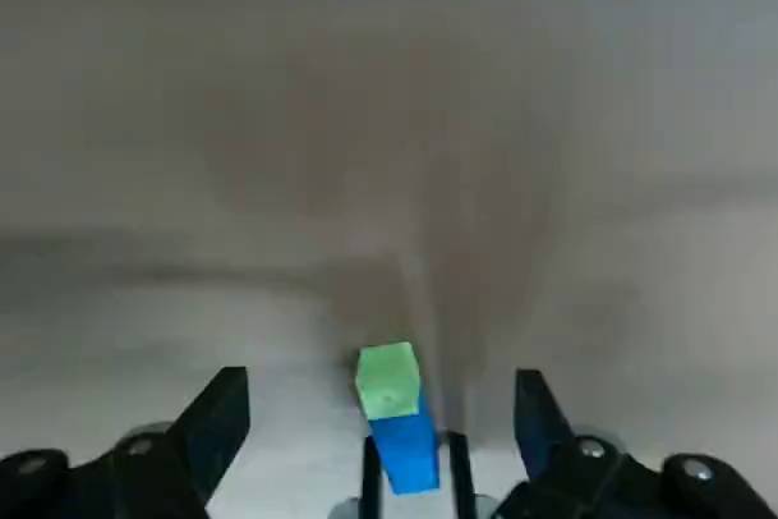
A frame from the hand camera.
What's the range from the camera to the green magnetic cube? Answer in a sentence.
Its depth is about 6.7 inches.
